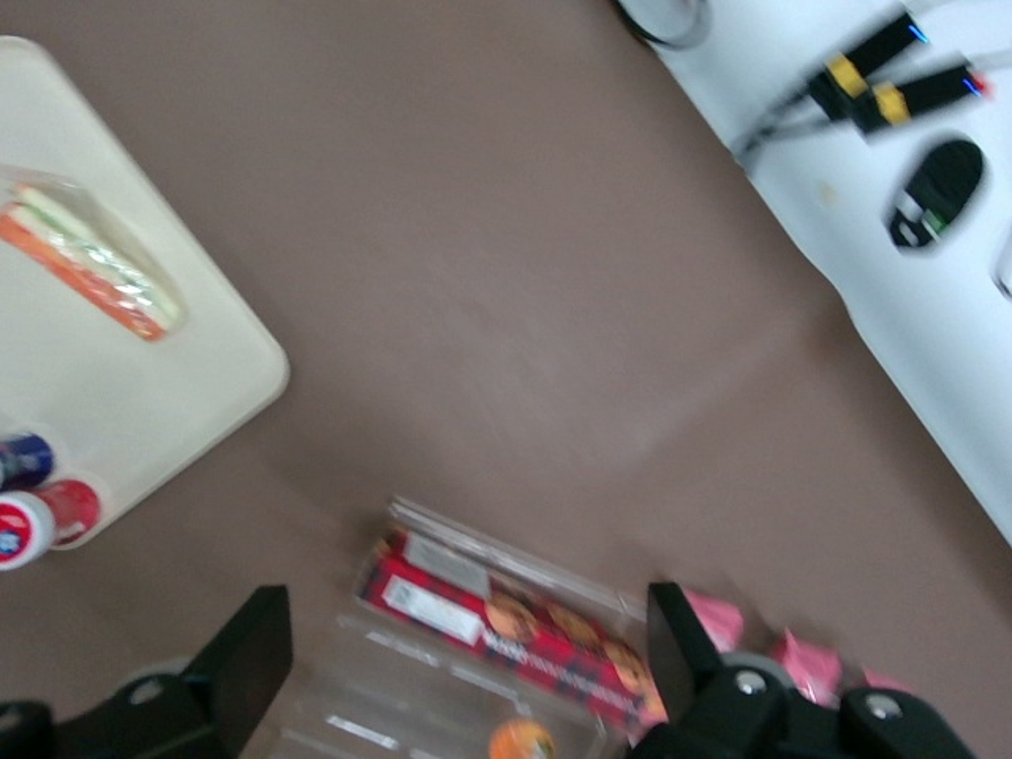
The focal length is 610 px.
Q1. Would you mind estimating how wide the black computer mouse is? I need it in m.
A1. 0.063

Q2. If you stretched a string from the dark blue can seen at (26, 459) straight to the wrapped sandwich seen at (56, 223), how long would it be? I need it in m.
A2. 0.194

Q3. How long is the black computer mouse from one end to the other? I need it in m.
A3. 0.125

